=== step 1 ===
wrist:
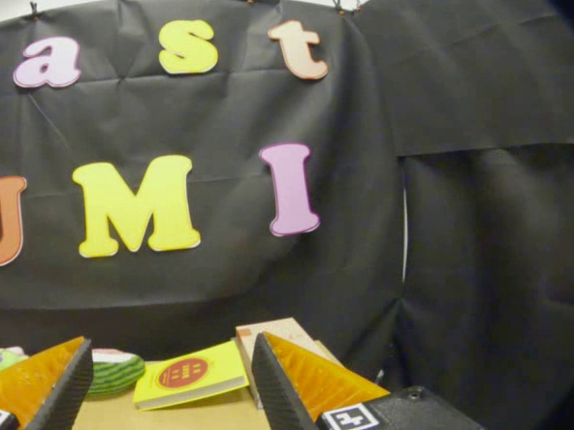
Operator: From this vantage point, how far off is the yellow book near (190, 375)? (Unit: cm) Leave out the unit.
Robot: 61.2
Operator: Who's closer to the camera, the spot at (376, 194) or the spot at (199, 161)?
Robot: spot at (199, 161)
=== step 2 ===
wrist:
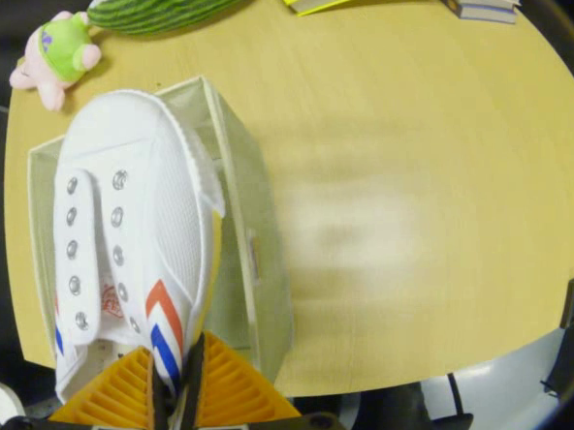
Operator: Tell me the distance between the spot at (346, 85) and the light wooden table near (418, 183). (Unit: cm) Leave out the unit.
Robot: 14.6
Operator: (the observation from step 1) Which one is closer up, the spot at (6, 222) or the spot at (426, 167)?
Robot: spot at (6, 222)
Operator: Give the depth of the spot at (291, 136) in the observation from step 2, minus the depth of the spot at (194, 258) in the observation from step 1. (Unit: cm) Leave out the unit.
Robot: -58.0
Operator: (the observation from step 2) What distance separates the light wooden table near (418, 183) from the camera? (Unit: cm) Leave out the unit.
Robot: 32.3
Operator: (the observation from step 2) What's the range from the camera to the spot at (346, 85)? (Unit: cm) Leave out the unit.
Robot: 34.2
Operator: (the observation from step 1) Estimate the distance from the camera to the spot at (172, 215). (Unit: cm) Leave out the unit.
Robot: 92.3
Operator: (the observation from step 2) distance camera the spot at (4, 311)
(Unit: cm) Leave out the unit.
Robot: 77.5
